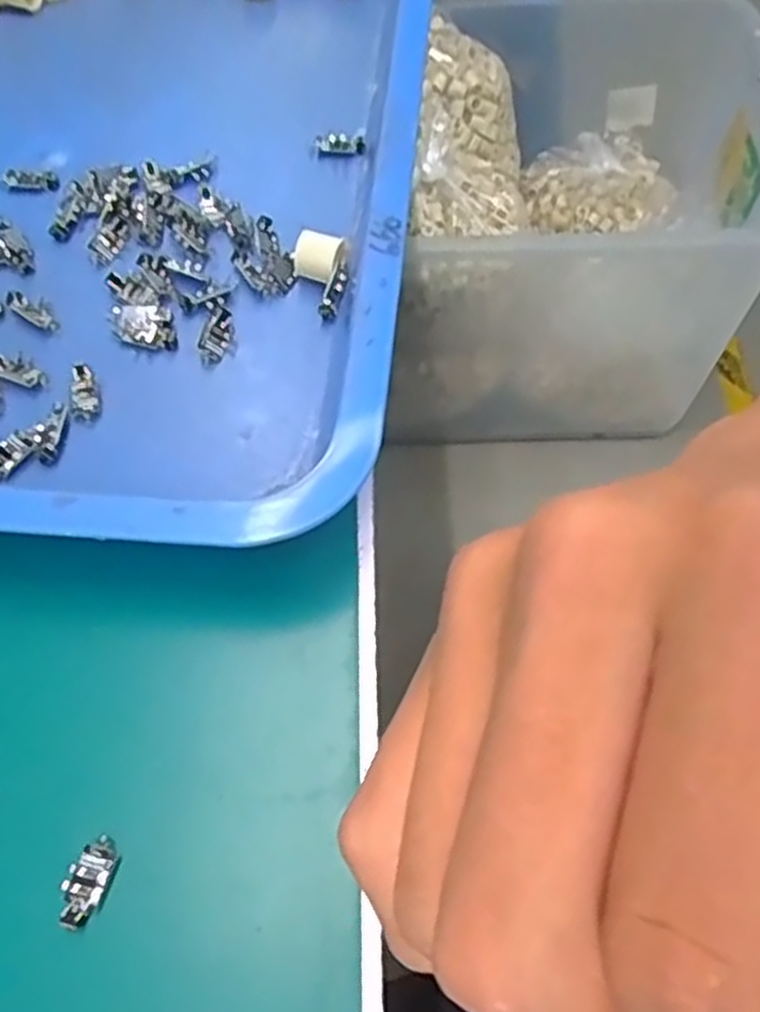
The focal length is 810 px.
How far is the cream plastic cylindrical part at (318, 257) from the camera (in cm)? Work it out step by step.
Edges: (293, 250), (342, 263)
Actual size ≈ 2.2 cm
Size in the image = √((342 − 293)² + (263 − 250)²) = 51 px
Distance = focal length × actual size ÷ size in the image = 810 × 2.2 ÷ 51 = 34.9 cm
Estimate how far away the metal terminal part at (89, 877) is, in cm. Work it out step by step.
Edges: (110, 837), (65, 928)
Actual size ≈ 3.1 cm
Size in the image = √((110 − 65)² + (928 − 837)²) = 102 px
Distance = focal length × actual size ÷ size in the image = 810 × 3.1 ÷ 102 = 24.6 cm
